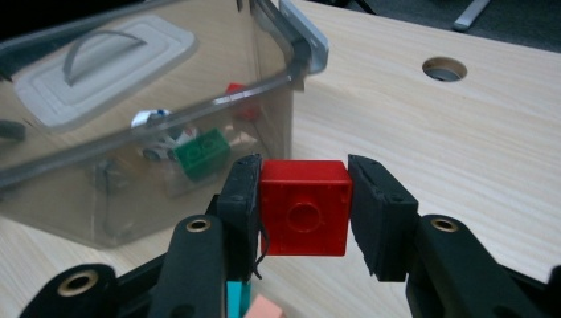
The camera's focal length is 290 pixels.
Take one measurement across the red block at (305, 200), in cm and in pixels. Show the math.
Actual size ≈ 3.4 cm
Endpoints: (304, 254), (306, 160)
Size in the image = √((306 − 304)² + (254 − 160)²) = 94 px
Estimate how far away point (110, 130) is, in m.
0.342
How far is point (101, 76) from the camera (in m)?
0.281
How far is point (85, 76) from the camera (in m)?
0.273
